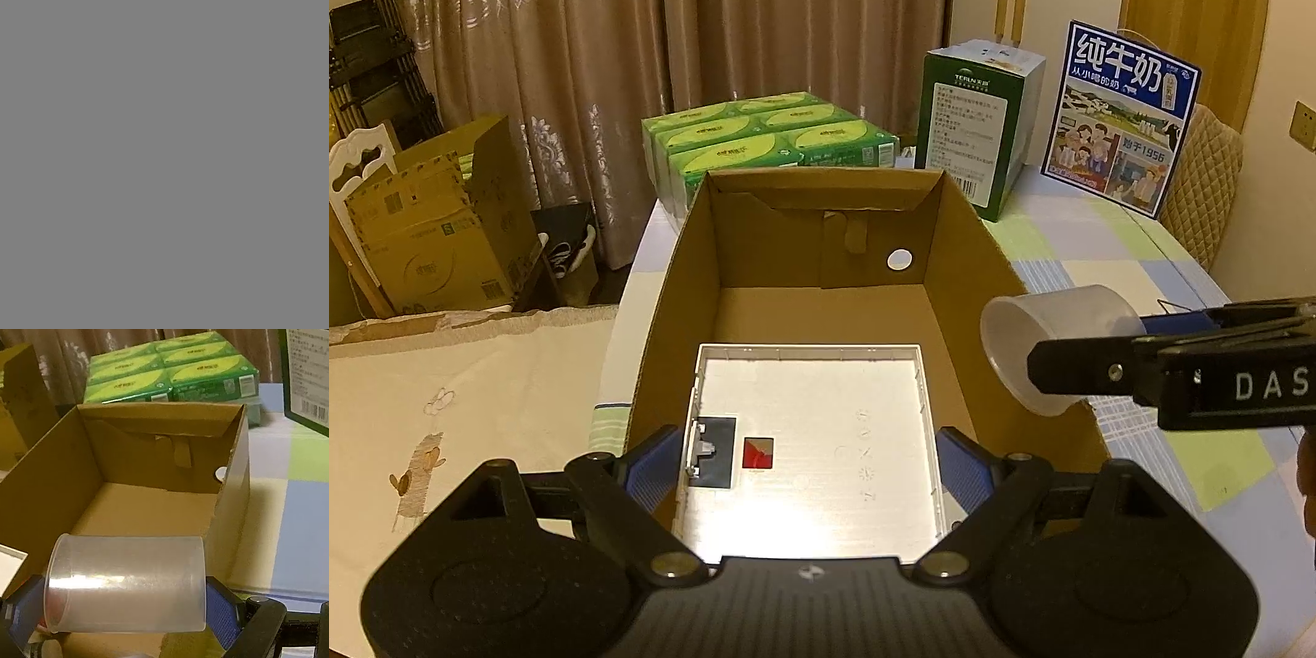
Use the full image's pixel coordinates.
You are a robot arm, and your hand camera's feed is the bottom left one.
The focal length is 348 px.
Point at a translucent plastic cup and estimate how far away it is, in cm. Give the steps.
Location: (125, 587)
Endpoints: (45, 583), (205, 585)
Span in pixels = √((205 - 45)² + (585 - 583)²) = 160 px
Actual span ≈ 6.3 cm
Distance = focal length · actual span / span in pixels = 348 · 6.3 / 160 = 13.7 cm
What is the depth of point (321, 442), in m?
0.451
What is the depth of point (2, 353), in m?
1.159
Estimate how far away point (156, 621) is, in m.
0.128
